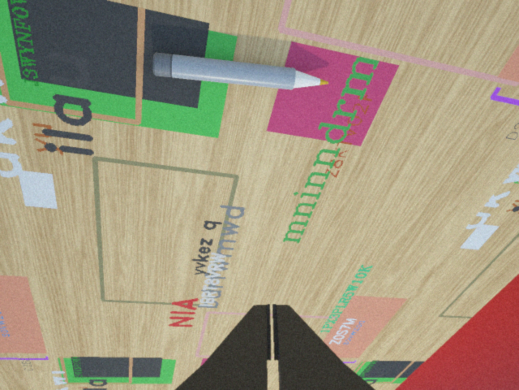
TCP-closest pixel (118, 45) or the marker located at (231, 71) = the marker located at (231, 71)
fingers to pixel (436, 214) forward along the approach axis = 18.8 cm
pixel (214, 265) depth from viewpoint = 32.2 cm
